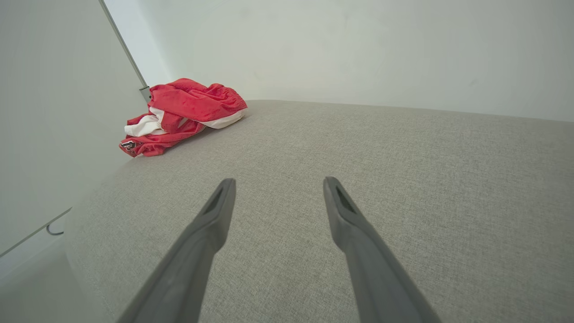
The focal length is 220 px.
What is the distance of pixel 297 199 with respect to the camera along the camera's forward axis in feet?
0.788

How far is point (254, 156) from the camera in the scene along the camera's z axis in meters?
0.332

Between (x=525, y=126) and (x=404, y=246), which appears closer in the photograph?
(x=404, y=246)

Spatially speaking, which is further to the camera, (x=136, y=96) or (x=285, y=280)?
(x=136, y=96)

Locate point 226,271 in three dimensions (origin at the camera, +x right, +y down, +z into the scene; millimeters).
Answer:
(-59, 88, 206)

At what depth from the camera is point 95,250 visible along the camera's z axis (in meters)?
0.295

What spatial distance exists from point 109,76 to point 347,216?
1.201m

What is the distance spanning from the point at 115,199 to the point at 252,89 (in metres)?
0.613

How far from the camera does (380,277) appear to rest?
64 millimetres

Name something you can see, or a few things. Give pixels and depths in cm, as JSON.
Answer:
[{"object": "garment", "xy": [183, 114], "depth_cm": 40.1}]

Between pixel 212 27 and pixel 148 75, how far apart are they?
0.499 m

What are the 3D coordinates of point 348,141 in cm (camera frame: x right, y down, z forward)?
(8.2, -5.1, 30.3)

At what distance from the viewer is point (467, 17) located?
1.274 ft

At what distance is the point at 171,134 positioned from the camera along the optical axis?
0.416 meters

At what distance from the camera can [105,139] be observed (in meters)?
0.925

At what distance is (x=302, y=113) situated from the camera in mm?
430

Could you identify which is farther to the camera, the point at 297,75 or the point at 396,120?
the point at 297,75

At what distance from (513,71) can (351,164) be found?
1.354 ft
